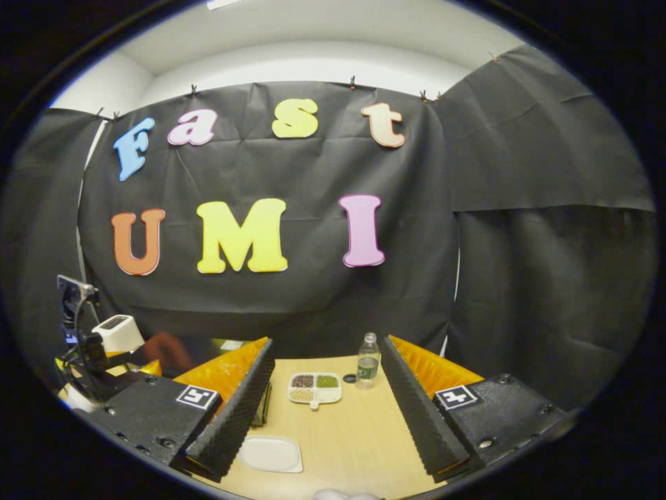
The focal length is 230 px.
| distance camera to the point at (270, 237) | 31 inches |
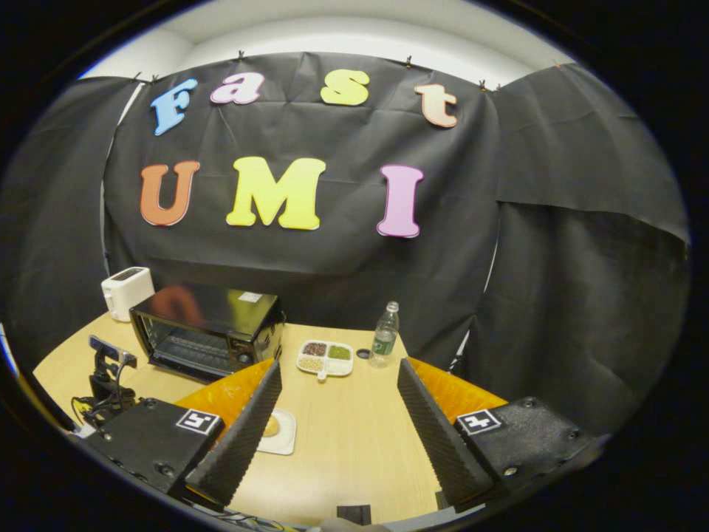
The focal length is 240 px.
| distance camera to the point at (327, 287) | 34 inches |
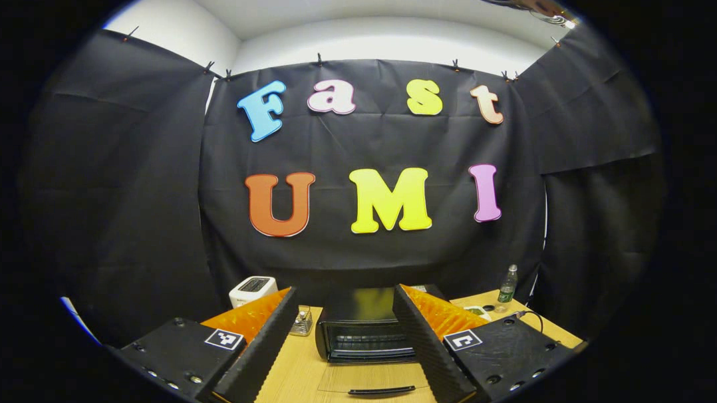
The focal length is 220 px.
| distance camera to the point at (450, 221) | 32 inches |
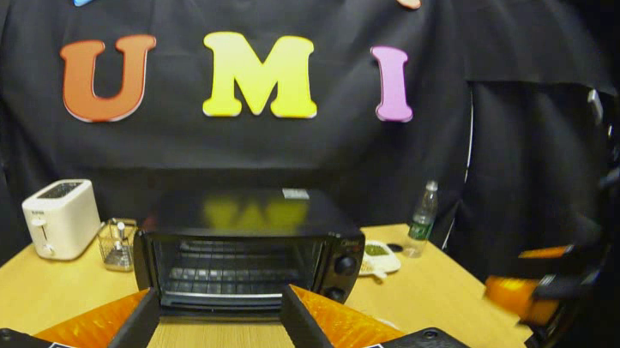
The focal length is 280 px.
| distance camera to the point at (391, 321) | 16 inches |
